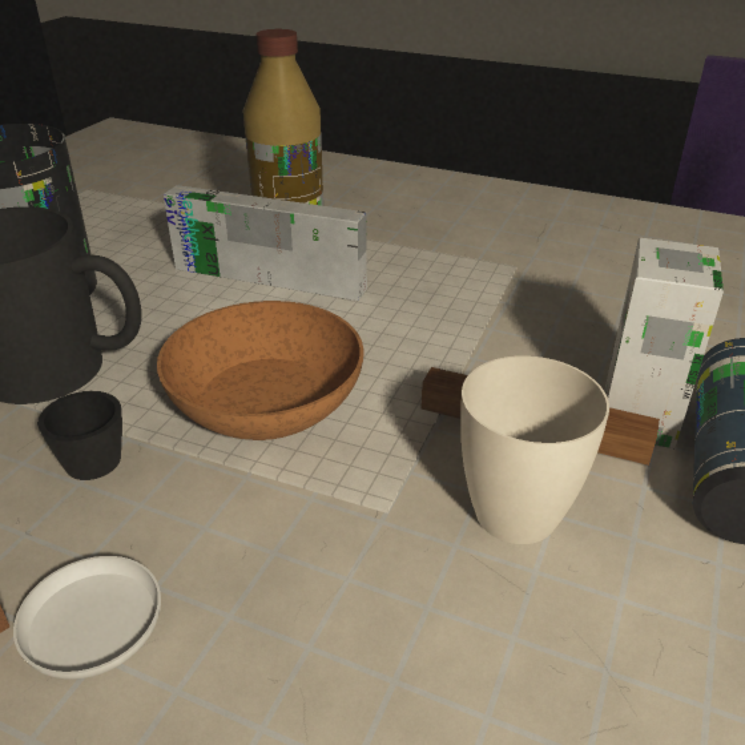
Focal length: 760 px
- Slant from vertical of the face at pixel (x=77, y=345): 2 degrees
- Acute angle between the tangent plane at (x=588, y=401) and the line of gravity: 3 degrees
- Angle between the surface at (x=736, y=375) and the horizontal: 24 degrees
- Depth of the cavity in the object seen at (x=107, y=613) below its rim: 8 millimeters
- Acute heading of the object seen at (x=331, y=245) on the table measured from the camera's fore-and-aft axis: 71 degrees
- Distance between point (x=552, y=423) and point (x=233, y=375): 220 millimeters
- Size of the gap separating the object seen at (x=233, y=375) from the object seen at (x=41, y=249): 24 millimeters
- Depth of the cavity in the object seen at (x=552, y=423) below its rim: 74 millimeters
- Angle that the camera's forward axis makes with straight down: 54 degrees
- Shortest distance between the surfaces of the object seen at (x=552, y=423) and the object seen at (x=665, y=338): 56 millimeters
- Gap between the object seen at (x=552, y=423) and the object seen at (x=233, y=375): 83 millimeters
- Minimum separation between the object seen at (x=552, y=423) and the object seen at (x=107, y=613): 163 millimeters
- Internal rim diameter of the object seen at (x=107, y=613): 64 millimeters
